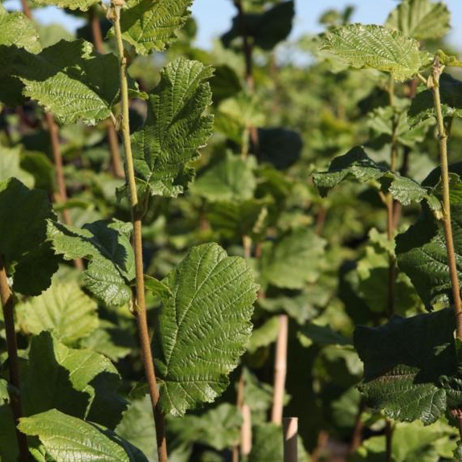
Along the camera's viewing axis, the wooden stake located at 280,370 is 1007 millimetres out.
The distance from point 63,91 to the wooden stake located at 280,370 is 409 millimetres.
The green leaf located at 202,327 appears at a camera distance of 697 millimetres.
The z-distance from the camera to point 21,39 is 730 millimetres.
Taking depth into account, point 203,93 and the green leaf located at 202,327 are 139 millimetres apart.
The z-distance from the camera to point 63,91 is 694 millimetres.
